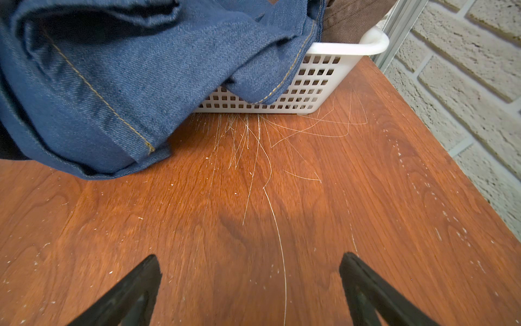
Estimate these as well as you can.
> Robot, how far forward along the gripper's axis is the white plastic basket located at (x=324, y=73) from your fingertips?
153 millimetres
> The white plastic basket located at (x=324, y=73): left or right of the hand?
Right
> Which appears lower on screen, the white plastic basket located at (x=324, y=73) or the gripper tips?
The gripper tips
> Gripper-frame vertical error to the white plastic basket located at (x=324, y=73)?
76 millimetres up
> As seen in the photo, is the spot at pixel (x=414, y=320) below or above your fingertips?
Below
